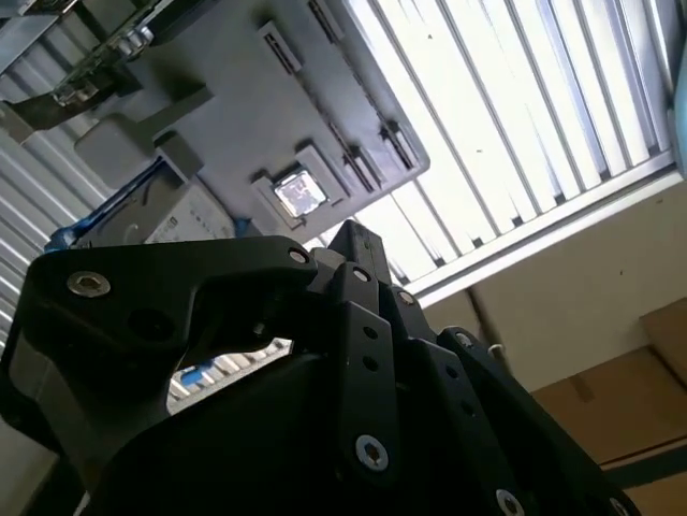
(1) From where the camera stands, is the spot at pixel x=134, y=294 or the spot at pixel x=231, y=252 closer? Tell me briefly.
Solution: The spot at pixel x=134, y=294, I think.
(2) Between the spot at pixel x=466, y=247 and the spot at pixel x=642, y=233, which is at greater depth? Tell me briefly.
Solution: The spot at pixel x=642, y=233, it's more distant.
(3) Please report the distance between the lens and the spot at pixel x=105, y=47. Tell me briefly.
Solution: I'd estimate 24.2 cm.
(4) Find which of the spot at pixel x=349, y=175 and the spot at pixel x=371, y=25 lies farther from the camera. Tell me briefly.
Solution: The spot at pixel x=349, y=175 is the more distant one.
(5) The spot at pixel x=371, y=25 to the spot at pixel x=134, y=294, how far? Tell me briefly.
Solution: Looks like 29.5 cm.
(6) Give me the direct distance from the spot at pixel x=105, y=47 to the spot at pixel x=231, y=252. Tell me briefly.
Solution: Somewhere around 21.7 cm.
